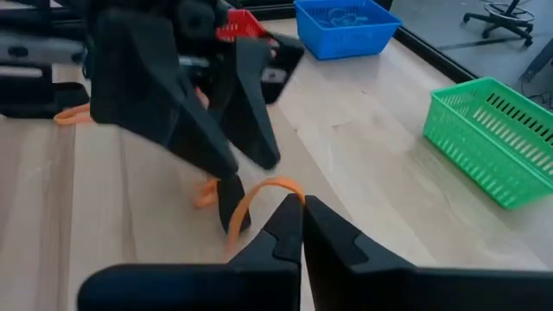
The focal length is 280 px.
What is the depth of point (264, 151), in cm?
13.9
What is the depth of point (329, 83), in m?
0.416
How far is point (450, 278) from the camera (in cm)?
3.5
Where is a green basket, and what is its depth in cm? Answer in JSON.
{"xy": [475, 134], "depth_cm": 28.3}
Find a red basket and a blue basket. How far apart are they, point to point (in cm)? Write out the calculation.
Red basket: pixel (243, 26), depth ≈ 43.5 cm
Blue basket: pixel (340, 38), depth ≈ 43.2 cm
Gap across the image ≈ 15.3 cm
Depth gap = 43.5 − 43.2 = 0.3 cm
Total distance = √(gap across the image² + depth gap²) = √(15.3² + 0.3²) = 15.3 cm
